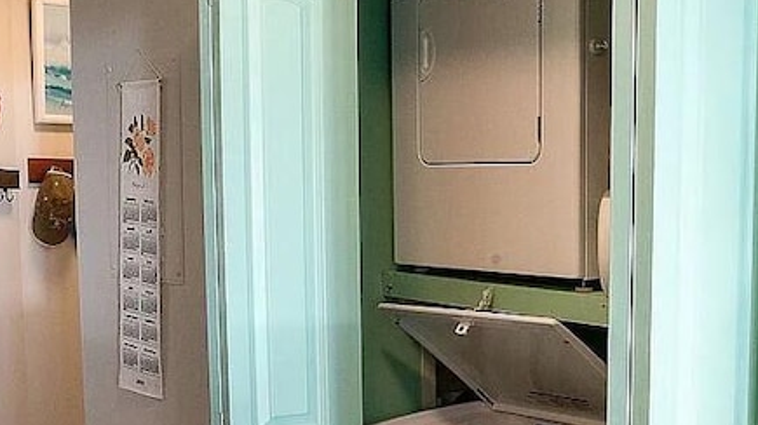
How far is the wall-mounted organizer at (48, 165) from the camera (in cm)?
441.0
